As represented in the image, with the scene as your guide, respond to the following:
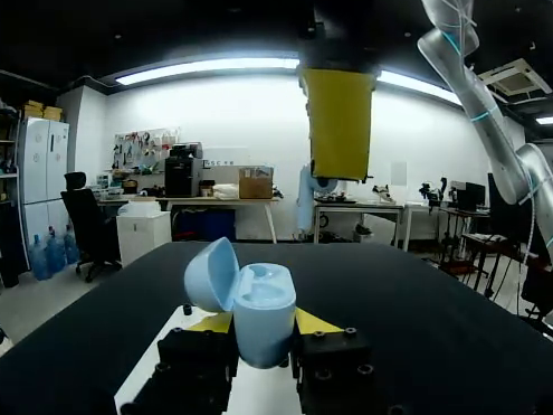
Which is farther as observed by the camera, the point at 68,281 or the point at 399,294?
the point at 68,281

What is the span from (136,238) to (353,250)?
2.007m

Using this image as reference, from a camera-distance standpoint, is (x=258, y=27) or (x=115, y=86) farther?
(x=115, y=86)

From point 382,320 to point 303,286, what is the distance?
0.153 metres

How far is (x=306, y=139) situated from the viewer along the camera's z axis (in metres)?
2.956

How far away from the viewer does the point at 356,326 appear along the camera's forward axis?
0.262 metres

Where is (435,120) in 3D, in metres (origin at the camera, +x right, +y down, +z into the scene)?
(2.493, -1.399, 2.911)

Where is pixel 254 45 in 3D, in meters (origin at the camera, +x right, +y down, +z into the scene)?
(-0.258, -2.053, 2.458)

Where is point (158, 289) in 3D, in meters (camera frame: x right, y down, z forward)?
(-0.197, 0.134, 0.341)

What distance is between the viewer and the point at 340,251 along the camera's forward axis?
600 mm

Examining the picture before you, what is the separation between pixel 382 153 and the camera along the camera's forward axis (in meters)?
2.950

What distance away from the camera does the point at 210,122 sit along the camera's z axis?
295.2 centimetres

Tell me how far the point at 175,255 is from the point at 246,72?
3.109m

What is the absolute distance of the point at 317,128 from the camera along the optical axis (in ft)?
0.243

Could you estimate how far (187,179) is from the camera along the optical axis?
254.7 centimetres

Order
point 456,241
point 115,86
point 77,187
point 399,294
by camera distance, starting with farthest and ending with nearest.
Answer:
1. point 115,86
2. point 456,241
3. point 77,187
4. point 399,294

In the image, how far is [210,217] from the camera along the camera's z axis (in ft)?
8.790

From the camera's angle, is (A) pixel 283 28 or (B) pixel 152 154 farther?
(B) pixel 152 154

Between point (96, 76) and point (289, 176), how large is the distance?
3304 millimetres

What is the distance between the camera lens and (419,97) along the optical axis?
2.900m

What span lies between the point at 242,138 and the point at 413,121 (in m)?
2.510

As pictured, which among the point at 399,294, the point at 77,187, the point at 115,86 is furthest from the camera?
the point at 115,86

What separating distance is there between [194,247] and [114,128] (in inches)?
142.27
